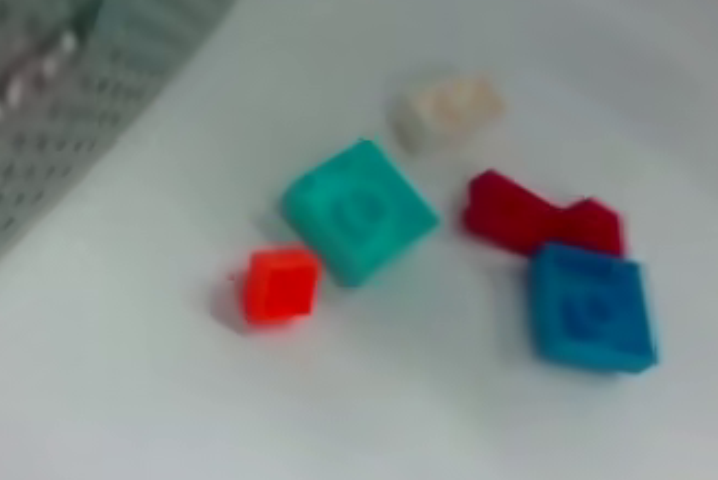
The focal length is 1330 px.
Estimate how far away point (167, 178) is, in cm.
35.0
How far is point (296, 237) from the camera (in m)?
0.356
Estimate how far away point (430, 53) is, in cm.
41.0
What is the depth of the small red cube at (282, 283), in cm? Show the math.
Real size: about 1.9 cm
Edge pixels: (282, 248), (282, 323)
Size in pixels = 323 - 248 = 75 px
Depth = focal length * real size / size in pixels = 1330 * 1.9 / 75 = 33.7 cm
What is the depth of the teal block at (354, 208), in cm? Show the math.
Real size: about 3.1 cm
Edge pixels: (321, 167), (393, 257)
Size in pixels = sqrt((393 - 321)^2 + (257 - 167)^2) = 115 px
Depth = focal length * real size / size in pixels = 1330 * 3.1 / 115 = 35.9 cm
